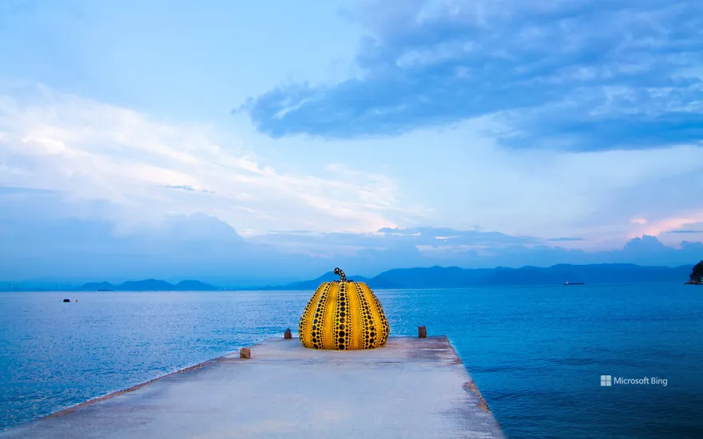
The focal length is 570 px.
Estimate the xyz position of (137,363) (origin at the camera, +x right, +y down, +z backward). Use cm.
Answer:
(-1074, 725, -2888)

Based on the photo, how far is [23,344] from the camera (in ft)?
132

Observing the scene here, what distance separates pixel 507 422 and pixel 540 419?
1.01 m

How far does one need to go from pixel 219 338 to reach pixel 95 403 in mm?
32577

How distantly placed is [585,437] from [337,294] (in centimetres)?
879

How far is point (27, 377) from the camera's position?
2438 cm

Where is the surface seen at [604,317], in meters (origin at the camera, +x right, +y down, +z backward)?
(27.36, 10.59, -62.16)

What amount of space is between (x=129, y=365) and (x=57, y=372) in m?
3.16

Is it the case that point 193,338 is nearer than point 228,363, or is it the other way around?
point 228,363

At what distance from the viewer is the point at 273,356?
63.3ft

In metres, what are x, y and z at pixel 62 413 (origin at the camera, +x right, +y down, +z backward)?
(-5.40, 3.64, -10.73)

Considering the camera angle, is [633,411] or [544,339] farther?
[544,339]

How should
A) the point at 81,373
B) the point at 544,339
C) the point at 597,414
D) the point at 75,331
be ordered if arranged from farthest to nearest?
1. the point at 75,331
2. the point at 544,339
3. the point at 81,373
4. the point at 597,414

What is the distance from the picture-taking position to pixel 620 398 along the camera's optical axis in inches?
738

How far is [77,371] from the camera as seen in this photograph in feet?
85.7

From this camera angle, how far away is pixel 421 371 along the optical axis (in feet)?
51.4

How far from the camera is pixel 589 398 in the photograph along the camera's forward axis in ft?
61.3

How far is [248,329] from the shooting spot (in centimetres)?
5256

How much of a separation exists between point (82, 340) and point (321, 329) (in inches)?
1182

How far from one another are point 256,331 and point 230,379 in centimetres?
3481

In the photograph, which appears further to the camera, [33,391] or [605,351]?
[605,351]

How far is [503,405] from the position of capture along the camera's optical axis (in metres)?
17.8

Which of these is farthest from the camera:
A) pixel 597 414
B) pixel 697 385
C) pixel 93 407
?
pixel 697 385
